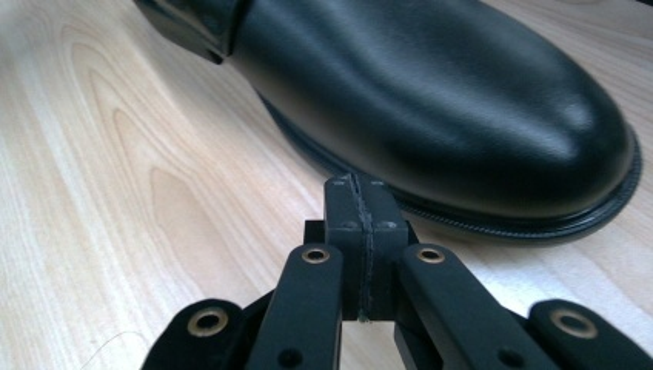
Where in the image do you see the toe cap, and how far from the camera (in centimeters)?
[462, 99], 10.8 centimeters

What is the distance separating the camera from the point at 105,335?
0.492ft

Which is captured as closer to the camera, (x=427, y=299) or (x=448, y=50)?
(x=427, y=299)

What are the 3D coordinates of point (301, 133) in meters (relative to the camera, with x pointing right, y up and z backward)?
(-0.011, 0.024, -0.154)

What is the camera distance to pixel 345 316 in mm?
83

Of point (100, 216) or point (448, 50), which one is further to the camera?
point (100, 216)

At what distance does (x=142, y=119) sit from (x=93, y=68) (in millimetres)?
73

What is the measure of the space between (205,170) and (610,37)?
202 mm

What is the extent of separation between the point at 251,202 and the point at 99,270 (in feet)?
0.277

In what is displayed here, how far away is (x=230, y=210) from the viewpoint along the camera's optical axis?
0.161 meters

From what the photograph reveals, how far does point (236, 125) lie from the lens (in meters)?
0.181

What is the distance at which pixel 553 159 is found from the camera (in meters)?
0.099

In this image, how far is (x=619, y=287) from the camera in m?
0.114

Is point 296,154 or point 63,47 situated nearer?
point 296,154

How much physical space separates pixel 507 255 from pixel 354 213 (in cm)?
7.6

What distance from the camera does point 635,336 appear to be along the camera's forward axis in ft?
0.355

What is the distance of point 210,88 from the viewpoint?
0.196 metres

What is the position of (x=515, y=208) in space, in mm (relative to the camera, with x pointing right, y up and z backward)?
(63, -8, -109)
